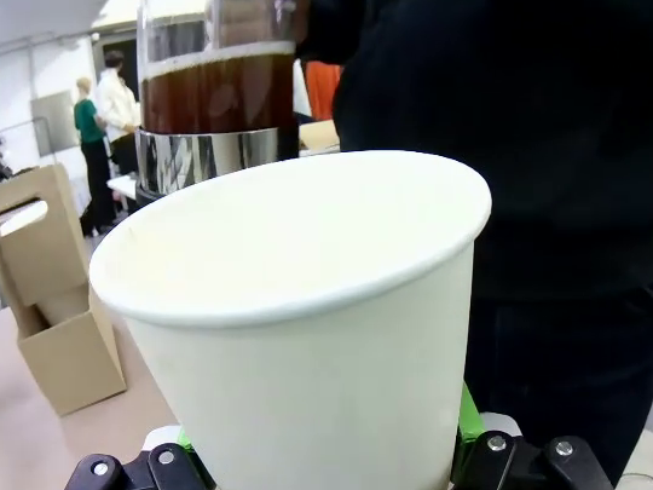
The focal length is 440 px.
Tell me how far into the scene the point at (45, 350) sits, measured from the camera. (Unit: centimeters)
roughly 34 cm
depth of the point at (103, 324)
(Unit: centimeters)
roughly 42 cm
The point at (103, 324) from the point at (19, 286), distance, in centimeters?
roughly 10 cm
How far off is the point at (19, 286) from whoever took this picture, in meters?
roughly 0.39 m
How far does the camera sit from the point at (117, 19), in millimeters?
roughly 5172 mm
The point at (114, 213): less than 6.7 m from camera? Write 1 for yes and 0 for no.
1
